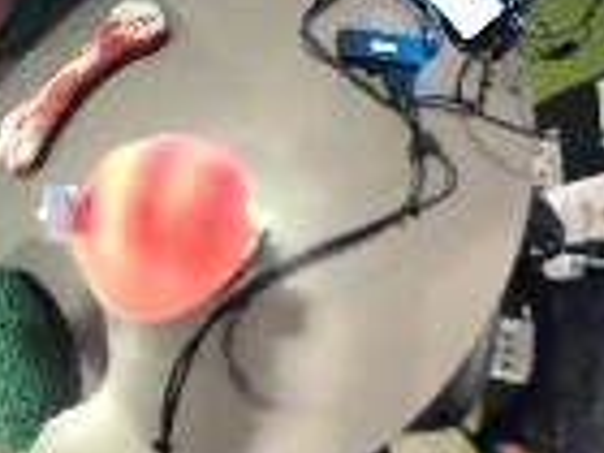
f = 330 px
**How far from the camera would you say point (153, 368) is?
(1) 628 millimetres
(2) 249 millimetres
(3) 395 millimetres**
2

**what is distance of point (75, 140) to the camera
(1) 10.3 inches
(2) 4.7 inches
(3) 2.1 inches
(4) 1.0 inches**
1

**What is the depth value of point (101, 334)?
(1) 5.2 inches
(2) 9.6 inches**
2

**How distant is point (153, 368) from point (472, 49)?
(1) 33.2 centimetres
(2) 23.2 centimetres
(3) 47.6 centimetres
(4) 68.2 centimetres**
3

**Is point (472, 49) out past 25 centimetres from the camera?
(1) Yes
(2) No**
1

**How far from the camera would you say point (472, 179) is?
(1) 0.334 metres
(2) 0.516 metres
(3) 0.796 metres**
1

